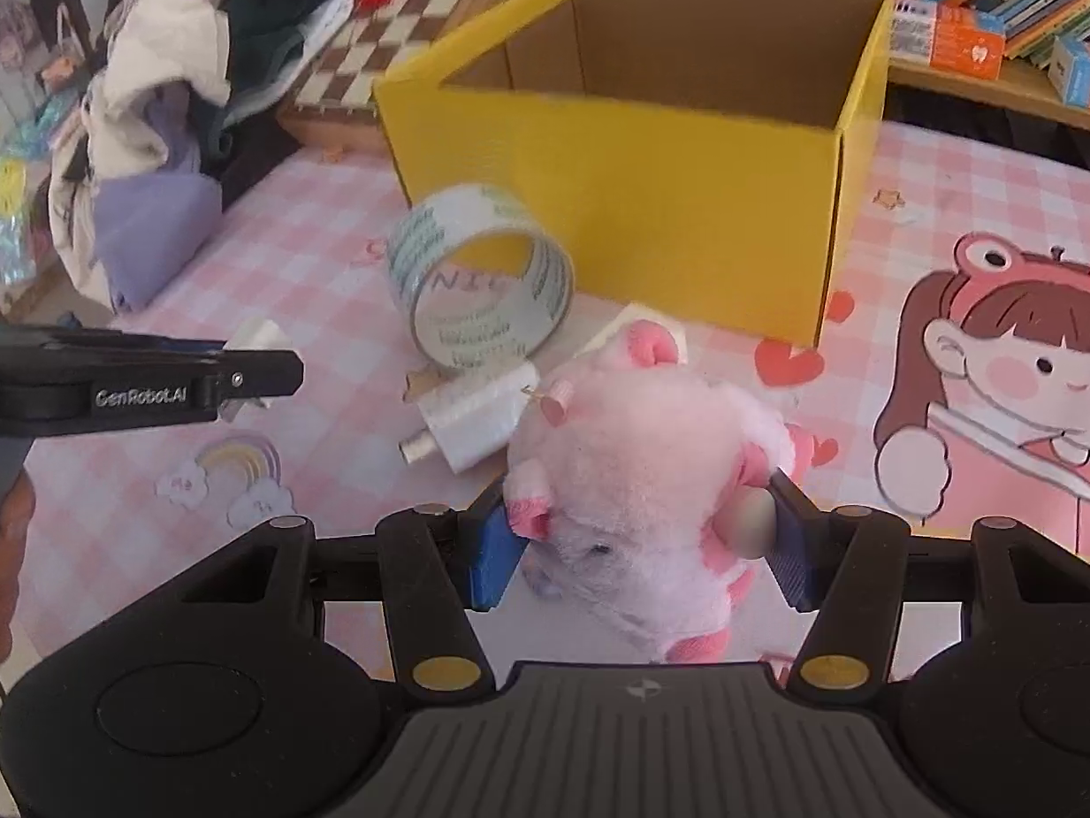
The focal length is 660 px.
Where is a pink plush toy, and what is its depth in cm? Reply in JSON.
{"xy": [653, 453], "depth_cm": 10.9}
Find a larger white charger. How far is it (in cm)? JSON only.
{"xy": [472, 417], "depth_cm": 25.7}
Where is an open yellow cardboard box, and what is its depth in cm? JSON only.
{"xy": [662, 179], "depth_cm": 27.8}
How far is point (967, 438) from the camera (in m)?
0.267
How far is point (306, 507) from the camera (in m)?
0.270
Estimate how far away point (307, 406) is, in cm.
31.3
